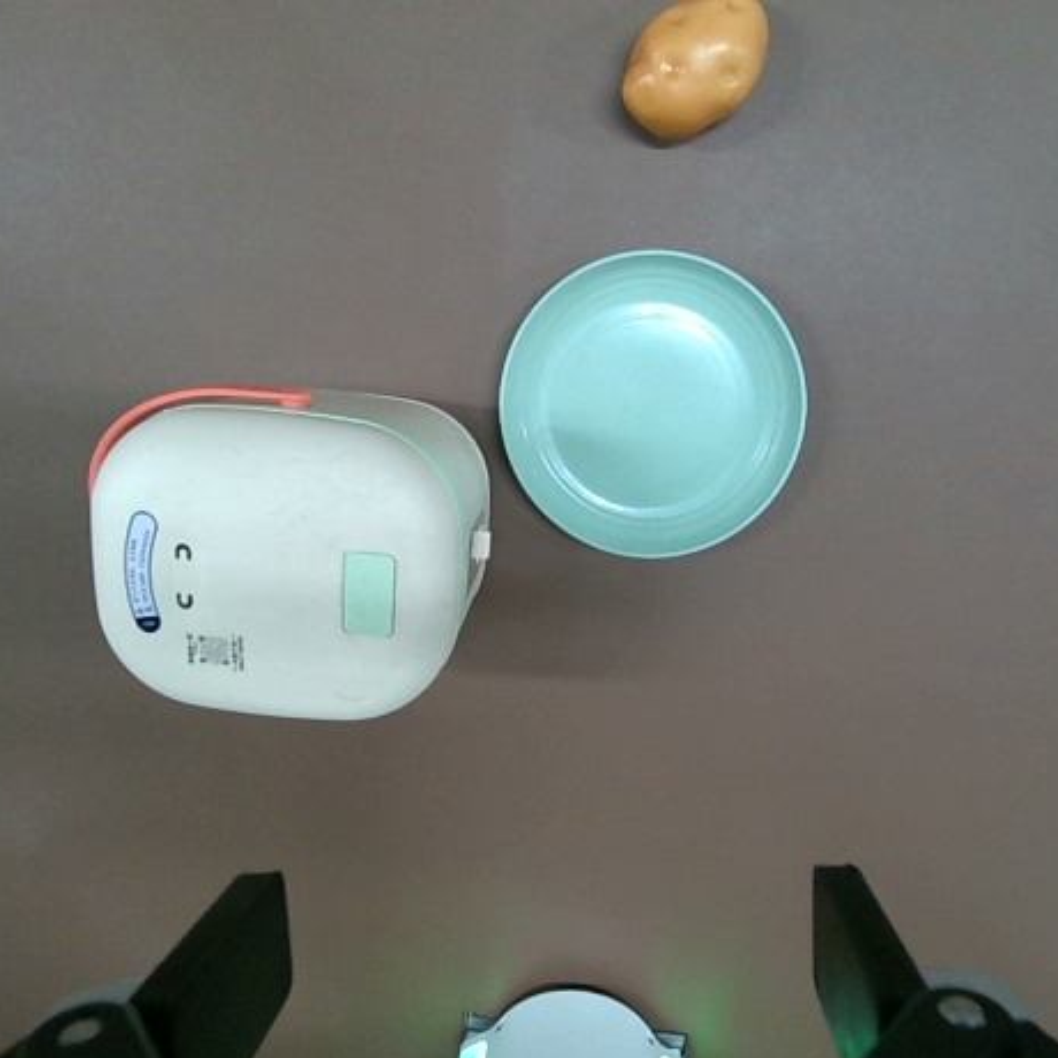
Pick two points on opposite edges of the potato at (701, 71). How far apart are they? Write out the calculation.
True size: about 7.8 cm
Opposite edges: (626, 71), (762, 71)
Apparent size = 762 - 626 = 136 px
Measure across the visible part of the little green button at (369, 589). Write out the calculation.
True size: about 4.3 cm
Opposite edges: (369, 553), (369, 635)
Apparent size = 635 - 553 = 82 px
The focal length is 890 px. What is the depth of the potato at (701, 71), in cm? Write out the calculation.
Depth = focal length * true size / apparent size = 890 * 7.8 / 136 = 51.0 cm
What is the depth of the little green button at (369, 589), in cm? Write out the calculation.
Depth = focal length * true size / apparent size = 890 * 4.3 / 82 = 46.7 cm
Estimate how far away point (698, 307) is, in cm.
57.3
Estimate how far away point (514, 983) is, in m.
0.726
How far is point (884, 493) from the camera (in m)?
0.612
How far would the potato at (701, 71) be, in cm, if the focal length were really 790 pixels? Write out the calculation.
Depth = focal length * true size / apparent size = 790 * 7.8 / 136 = 45.3 cm
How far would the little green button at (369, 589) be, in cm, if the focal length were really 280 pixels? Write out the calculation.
Depth = focal length * true size / apparent size = 280 * 4.3 / 82 = 14.7 cm
